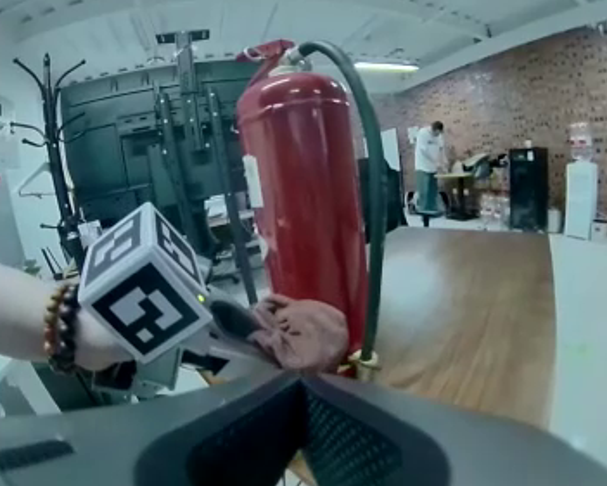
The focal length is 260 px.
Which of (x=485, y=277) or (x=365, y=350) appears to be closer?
(x=365, y=350)

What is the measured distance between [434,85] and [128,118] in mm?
4816

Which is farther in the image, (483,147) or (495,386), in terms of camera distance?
(483,147)

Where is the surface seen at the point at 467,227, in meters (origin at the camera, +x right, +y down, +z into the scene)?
(2.293, -0.207, 3.293)

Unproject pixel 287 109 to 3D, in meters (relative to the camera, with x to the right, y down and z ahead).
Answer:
(-0.014, -0.123, 0.224)

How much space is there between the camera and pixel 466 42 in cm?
318.1

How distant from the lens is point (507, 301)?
0.440 metres

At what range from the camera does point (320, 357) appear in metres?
0.253

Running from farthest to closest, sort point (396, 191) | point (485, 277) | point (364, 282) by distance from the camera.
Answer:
point (396, 191), point (485, 277), point (364, 282)

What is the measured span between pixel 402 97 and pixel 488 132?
210.8cm

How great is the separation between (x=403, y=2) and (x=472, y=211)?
307.9 cm

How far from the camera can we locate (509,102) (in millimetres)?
2805

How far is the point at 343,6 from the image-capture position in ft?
7.028

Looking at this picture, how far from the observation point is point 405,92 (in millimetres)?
4564

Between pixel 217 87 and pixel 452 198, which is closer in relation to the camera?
pixel 217 87

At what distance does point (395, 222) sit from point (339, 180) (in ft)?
6.275

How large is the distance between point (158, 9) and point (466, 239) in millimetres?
2906

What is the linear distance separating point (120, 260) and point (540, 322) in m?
0.584

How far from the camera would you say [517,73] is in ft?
8.333

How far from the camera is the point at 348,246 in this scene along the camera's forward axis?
0.273 metres

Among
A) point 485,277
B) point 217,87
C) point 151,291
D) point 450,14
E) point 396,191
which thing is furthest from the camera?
point 450,14

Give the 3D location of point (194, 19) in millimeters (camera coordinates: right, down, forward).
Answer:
(-1181, -2400, 2163)

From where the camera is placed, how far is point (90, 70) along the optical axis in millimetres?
2406
